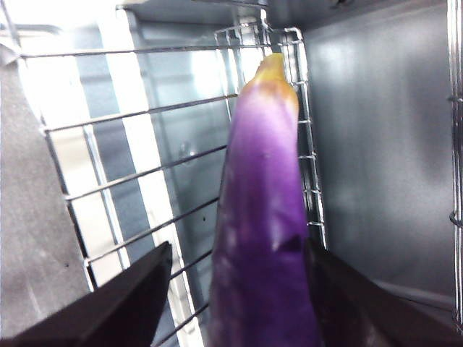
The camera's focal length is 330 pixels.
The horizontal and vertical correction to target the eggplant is 0.007 m right and 0.012 m down.
